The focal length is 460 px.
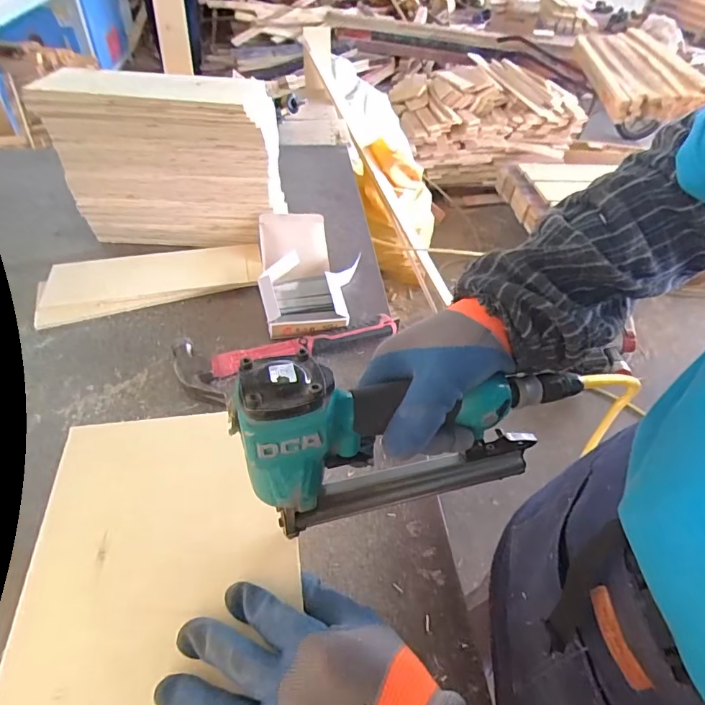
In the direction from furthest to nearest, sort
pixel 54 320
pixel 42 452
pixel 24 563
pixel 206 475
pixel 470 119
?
pixel 470 119
pixel 54 320
pixel 42 452
pixel 24 563
pixel 206 475

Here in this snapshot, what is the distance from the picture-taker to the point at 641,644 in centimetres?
29.4

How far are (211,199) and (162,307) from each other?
0.22 meters

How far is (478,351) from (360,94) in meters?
1.88

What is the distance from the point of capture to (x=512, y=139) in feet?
8.00

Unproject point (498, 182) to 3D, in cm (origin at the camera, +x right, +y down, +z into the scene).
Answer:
(78.2, -91.3, 245.2)

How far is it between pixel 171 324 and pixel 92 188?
1.038 feet

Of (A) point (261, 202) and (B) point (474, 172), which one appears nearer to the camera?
(A) point (261, 202)

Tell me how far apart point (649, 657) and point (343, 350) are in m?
0.49

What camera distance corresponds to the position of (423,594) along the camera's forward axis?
0.47 meters

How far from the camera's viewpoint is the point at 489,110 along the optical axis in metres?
2.39

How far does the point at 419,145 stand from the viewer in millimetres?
2368

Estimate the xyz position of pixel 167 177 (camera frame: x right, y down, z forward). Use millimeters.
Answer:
(-319, -303, 791)

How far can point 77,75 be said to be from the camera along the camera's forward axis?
77.9 cm

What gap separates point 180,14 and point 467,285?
1679 millimetres

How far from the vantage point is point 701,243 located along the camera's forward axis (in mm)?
347

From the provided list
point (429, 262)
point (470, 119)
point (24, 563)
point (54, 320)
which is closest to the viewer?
point (24, 563)

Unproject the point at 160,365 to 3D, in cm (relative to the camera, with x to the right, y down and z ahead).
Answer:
(-27.8, 1.8, 66.1)

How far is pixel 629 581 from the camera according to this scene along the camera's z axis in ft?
1.00

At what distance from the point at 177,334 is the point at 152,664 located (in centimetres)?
47.6

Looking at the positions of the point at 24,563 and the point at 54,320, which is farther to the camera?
the point at 54,320

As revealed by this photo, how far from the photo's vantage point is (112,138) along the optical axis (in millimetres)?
751

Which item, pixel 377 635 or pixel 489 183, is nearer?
pixel 377 635
